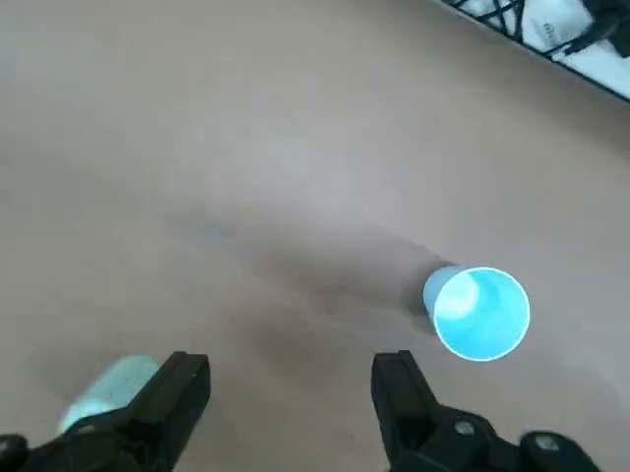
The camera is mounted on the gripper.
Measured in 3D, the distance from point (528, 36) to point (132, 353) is 51.7 centimetres.
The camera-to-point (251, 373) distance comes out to 39.4 centimetres.
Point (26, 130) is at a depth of 38.0 centimetres.
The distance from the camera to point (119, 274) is 38.9 centimetres.
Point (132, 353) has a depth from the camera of 39.4 centimetres.
